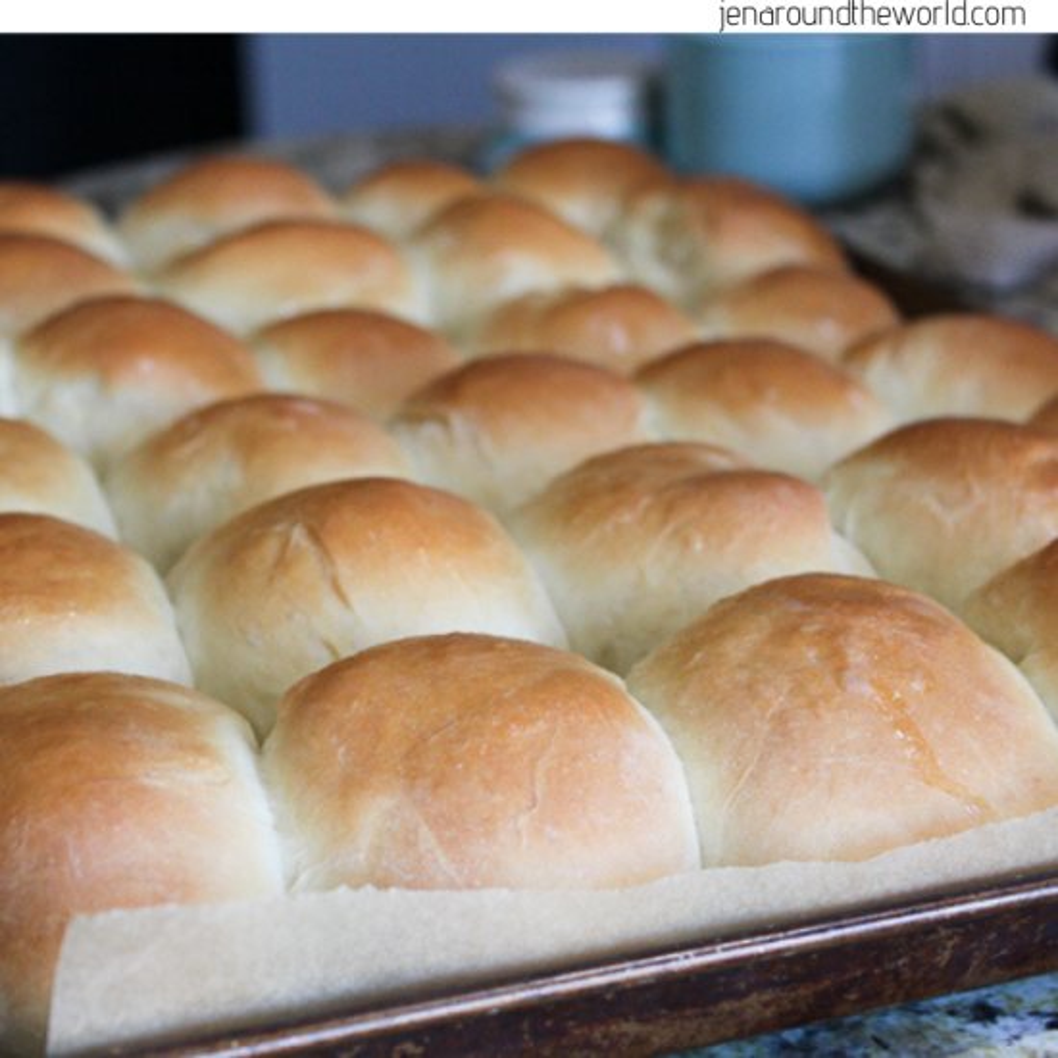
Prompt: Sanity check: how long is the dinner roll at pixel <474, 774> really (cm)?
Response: 7.0 centimeters

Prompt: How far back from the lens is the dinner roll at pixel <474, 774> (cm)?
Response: 43.1 centimeters

